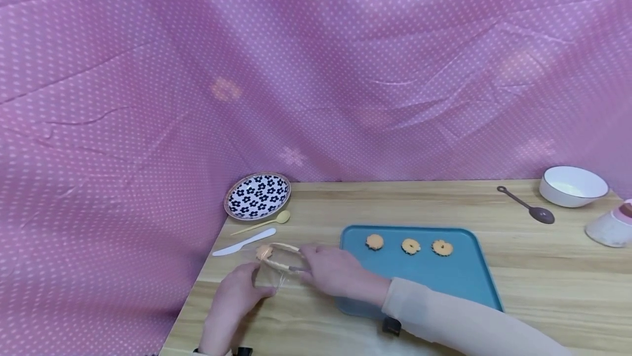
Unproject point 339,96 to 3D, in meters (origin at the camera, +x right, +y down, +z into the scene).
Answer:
(0.043, -0.200, 0.522)

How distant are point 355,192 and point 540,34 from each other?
51.3 cm

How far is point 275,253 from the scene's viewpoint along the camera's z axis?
0.604m

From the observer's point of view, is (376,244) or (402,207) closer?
(376,244)

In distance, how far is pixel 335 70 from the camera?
1.530 feet

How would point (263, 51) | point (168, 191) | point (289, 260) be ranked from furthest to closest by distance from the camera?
point (289, 260)
point (168, 191)
point (263, 51)

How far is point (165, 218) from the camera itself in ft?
1.613

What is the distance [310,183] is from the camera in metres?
0.774

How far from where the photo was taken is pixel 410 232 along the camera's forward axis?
1.867 feet

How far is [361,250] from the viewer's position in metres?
0.560

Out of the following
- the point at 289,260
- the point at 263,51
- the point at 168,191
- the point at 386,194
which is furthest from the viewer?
the point at 386,194

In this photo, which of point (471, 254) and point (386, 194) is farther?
point (386, 194)

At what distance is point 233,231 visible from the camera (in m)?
0.670

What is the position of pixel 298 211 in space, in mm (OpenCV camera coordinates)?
(-62, 106, 678)

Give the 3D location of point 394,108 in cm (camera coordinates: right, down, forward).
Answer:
(15.8, -16.6, 50.6)

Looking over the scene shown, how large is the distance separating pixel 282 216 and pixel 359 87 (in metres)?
0.421

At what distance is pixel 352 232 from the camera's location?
0.592 m

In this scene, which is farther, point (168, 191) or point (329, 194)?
point (329, 194)

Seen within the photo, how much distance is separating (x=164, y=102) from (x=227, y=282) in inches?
16.93

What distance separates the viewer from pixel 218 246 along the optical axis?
2.095 ft

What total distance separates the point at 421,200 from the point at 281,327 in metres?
0.467

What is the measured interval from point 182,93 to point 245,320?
0.562 m

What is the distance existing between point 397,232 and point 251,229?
1.279ft
